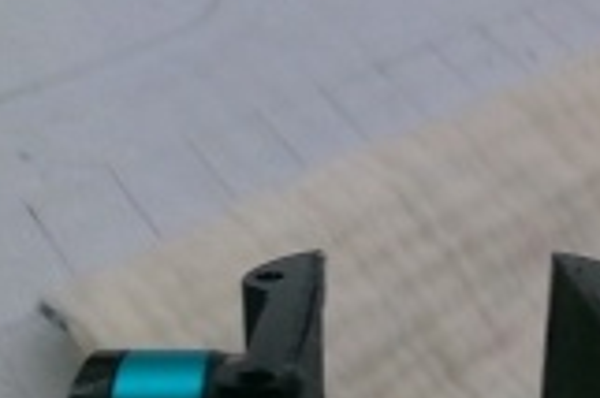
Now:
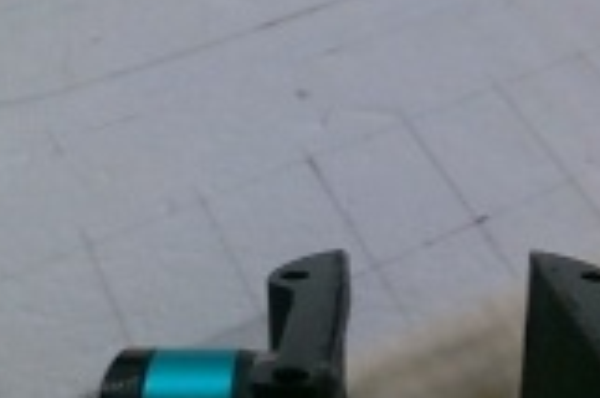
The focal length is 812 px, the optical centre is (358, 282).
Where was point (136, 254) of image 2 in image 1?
out of view
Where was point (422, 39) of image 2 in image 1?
[129, 107]
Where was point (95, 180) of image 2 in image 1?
out of view
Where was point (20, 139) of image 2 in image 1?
out of view
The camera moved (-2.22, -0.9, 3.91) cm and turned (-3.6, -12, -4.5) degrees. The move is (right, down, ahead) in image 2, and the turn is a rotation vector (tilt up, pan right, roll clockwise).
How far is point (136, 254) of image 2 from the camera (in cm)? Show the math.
Same point in image 1: out of view, so can't triangulate
Depth by eye ≈ 12.8 cm
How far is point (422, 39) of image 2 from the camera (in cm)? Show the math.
Same point in image 1: (129, 107)
Lens distortion: small
Without the rotation = (129, 107) rotated by (3.6, 12, 4.5) degrees = (318, 49)
Shift in x = 318 - 422 = -104 px
Pixels from centre = 318 - 358 = -40 px
Depth = (focal length × move right - pixels from centre × move ahead) / shift = (812 × (-2.22) - (-40) × 3.91) / (-104) = (-1802.64 - (-156.4)) / (-104) = -1646.24 / (-104) = 15.8 cm
